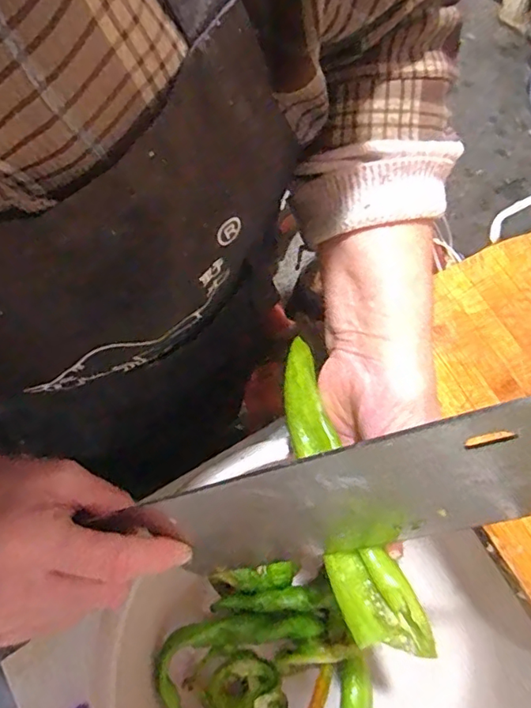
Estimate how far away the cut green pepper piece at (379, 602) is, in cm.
26.8
